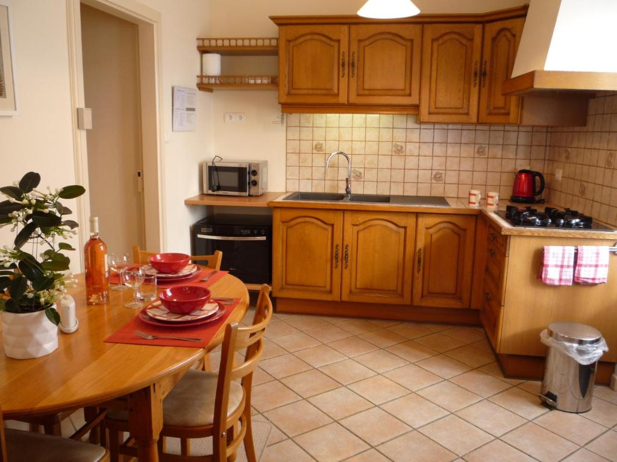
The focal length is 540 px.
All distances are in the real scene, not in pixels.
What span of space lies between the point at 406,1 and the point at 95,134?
2.30m

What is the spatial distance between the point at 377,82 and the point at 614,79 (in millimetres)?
1608

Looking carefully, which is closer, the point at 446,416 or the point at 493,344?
the point at 446,416

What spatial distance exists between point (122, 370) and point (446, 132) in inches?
133

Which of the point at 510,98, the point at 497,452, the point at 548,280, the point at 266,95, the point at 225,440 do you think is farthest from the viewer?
the point at 266,95

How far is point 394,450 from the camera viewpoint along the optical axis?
233cm

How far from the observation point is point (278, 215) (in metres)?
3.89

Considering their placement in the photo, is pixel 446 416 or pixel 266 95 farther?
pixel 266 95

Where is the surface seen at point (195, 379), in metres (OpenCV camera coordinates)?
(-0.41, 0.55, 1.98)

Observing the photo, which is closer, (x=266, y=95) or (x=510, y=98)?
(x=510, y=98)

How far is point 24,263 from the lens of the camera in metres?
1.44

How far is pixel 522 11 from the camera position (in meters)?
3.49

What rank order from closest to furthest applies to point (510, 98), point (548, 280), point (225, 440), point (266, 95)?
point (225, 440)
point (548, 280)
point (510, 98)
point (266, 95)

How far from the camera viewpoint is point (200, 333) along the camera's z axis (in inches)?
66.1

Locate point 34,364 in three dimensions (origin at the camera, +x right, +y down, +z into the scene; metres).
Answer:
(-0.73, 0.36, 1.44)

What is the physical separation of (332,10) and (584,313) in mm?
2801

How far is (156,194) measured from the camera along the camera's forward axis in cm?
355

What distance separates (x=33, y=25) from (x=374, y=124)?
8.43 ft

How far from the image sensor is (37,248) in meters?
2.35

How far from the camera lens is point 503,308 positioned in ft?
9.75

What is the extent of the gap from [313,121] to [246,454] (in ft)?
9.15

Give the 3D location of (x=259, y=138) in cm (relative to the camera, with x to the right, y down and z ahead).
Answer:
(-40, -76, 442)

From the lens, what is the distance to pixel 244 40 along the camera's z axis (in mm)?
4184
